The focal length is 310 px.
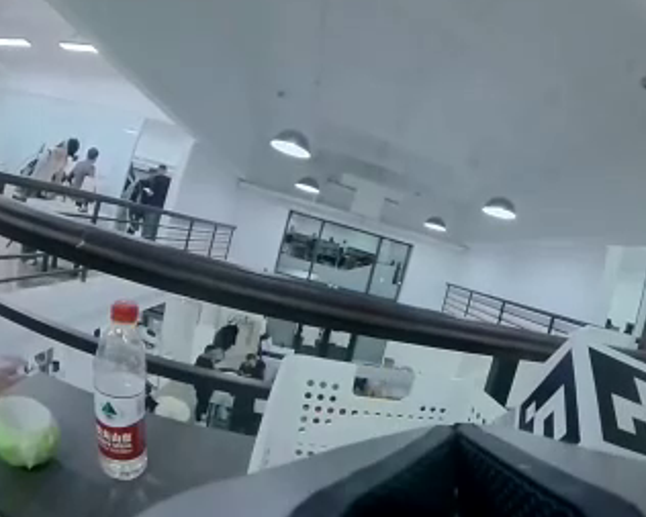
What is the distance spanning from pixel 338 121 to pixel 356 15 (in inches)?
86.90

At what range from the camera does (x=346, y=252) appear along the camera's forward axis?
7402mm

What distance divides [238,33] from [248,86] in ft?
3.72

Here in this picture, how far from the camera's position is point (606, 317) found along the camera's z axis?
9.544 ft

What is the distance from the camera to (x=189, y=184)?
17.521 ft

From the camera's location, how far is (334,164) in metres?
6.44

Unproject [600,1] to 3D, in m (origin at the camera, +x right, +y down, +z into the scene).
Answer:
(1.860, -2.080, 1.302)

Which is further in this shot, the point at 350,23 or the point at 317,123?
the point at 317,123

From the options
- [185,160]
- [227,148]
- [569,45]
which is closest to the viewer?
[569,45]

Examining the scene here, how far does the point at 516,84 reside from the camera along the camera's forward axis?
2.64 m

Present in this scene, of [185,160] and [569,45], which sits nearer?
[569,45]

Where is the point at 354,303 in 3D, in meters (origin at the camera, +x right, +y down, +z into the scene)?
(0.059, 0.087, 0.603)

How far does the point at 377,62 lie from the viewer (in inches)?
129.72

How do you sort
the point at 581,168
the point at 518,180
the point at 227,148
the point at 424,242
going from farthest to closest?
the point at 424,242 > the point at 227,148 > the point at 518,180 > the point at 581,168

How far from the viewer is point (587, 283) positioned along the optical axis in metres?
3.31

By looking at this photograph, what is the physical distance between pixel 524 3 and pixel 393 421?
10.139 feet

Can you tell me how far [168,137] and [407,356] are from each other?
22.387 feet

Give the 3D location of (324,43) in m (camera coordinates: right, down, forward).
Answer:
(-0.144, -2.449, 3.286)

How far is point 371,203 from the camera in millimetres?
6198

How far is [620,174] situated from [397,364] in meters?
6.77

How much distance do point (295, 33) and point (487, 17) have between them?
2129 mm

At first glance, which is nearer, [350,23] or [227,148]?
[350,23]

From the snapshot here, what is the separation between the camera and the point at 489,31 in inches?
87.51
